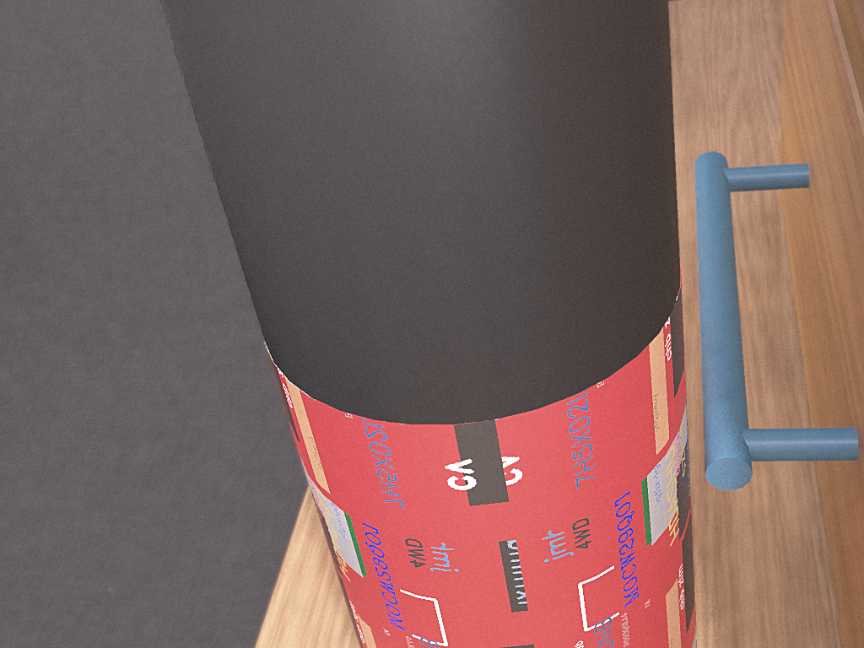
Say whether the point at (x=233, y=263) is located less than 390 cm from the camera that shot this.
yes
Tell me the distance from the viewpoint to the point at (x=128, y=269). I need it in cm.
219.2
how far apart the point at (x=618, y=438) and the point at (x=359, y=310)
I need it in cm.
5.9
